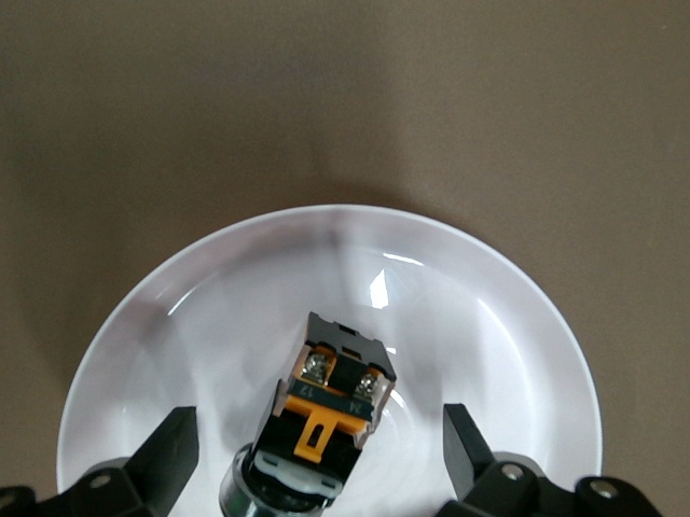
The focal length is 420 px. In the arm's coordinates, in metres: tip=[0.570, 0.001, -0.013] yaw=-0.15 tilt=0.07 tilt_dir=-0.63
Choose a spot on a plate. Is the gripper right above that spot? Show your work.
Plate: pixel (205, 334)
Where the gripper would land: (320, 411)
Gap right in the picture: about -0.039 m
Gap up in the picture: about 0.038 m
Picture right, in the arm's axes = (cos(yaw), sin(yaw)) = (cos(-0.15), sin(-0.15)) = (0.989, -0.149)
Picture up, in the arm's axes = (-sin(yaw), cos(yaw)) = (0.149, 0.989)
Move = gap right * picture right + gap up * picture up = -0.039 * (0.989, -0.149) + 0.038 * (0.149, 0.989) = (-0.033, 0.043) m
New position = tip + move = (0.570, 0.001) + (-0.033, 0.043) = (0.537, 0.044) m
Length of the move = sqrt((-0.033)^2 + 0.043^2) = 0.054 m
Lined up (within 0.02 m)? 0.054 >= 0.02, so no
